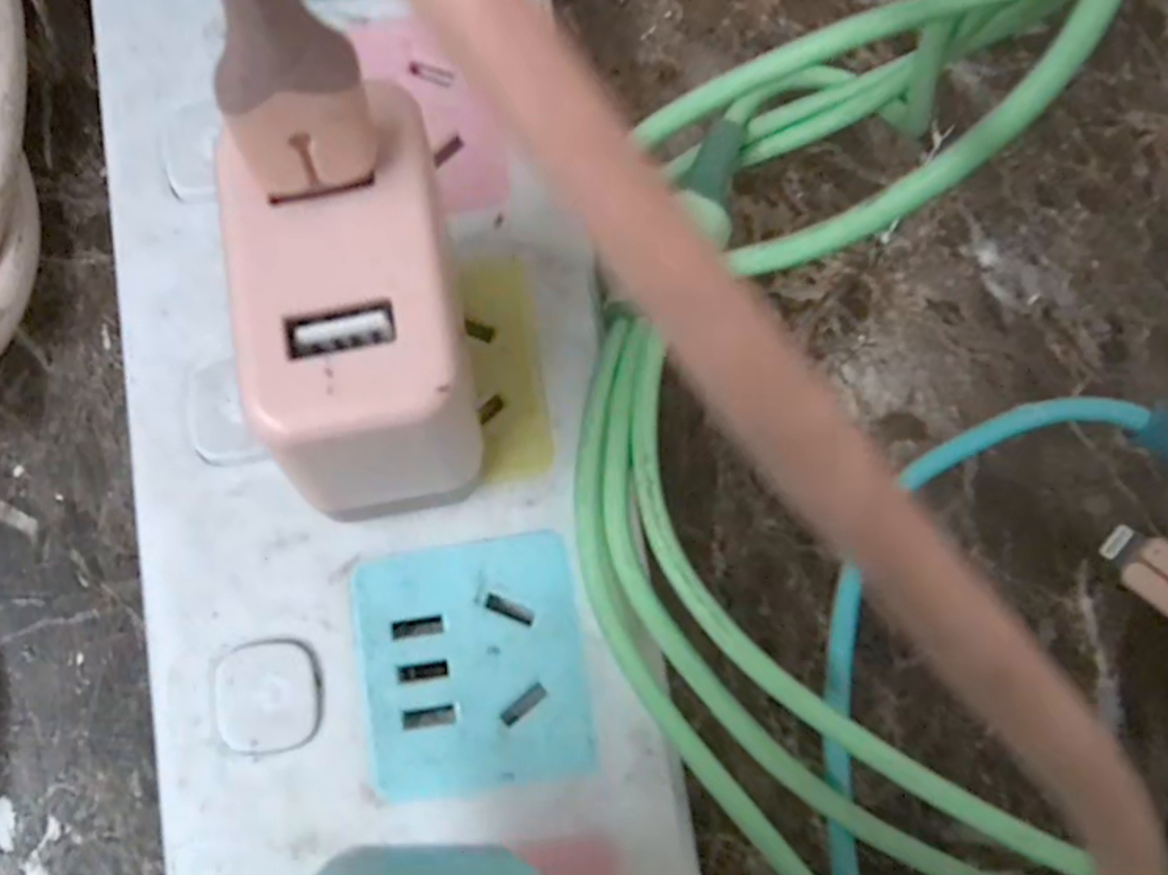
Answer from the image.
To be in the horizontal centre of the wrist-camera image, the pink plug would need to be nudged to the right.
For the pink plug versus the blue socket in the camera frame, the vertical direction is up.
